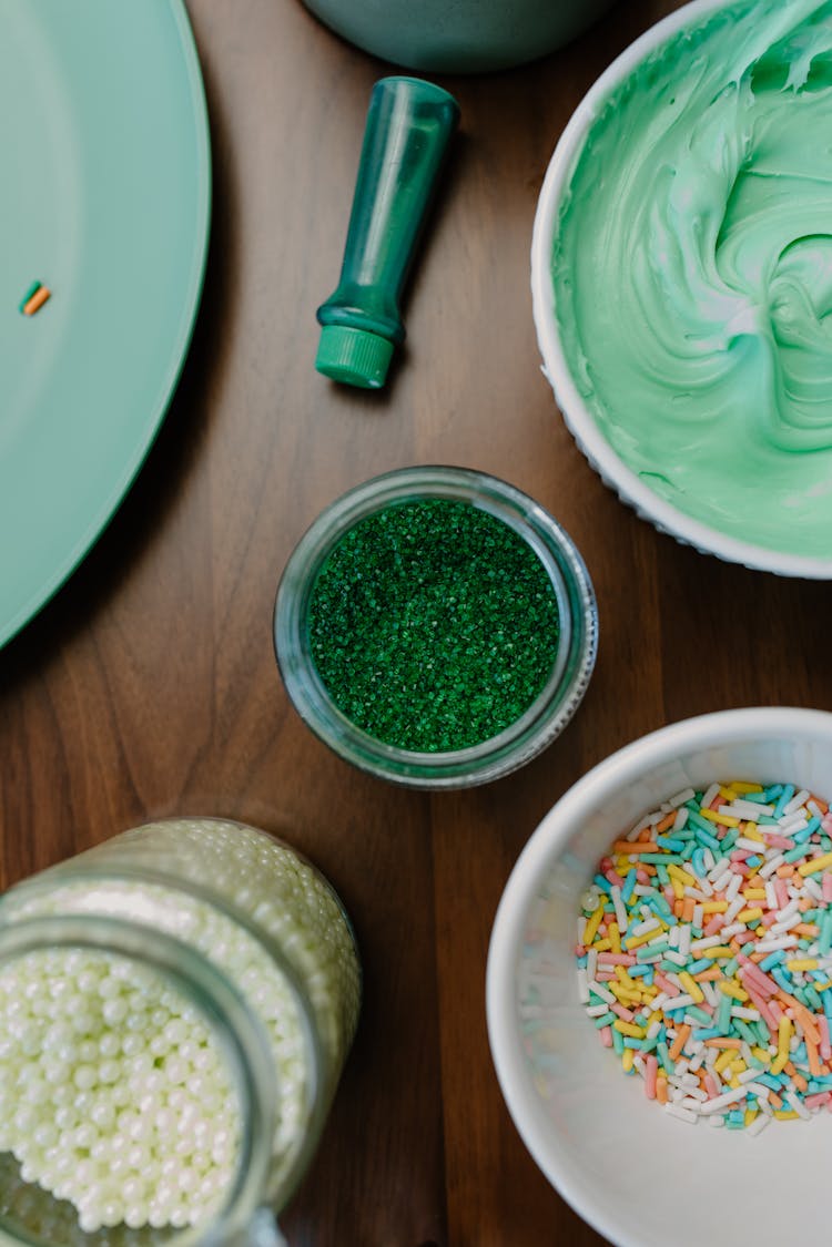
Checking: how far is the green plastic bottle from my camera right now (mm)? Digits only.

340

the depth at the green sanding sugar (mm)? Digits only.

341

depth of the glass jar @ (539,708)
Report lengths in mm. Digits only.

334

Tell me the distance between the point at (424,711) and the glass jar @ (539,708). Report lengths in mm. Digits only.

23

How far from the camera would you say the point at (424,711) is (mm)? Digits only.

340

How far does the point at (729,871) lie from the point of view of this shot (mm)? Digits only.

344

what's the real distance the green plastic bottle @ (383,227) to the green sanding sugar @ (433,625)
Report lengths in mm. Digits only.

80

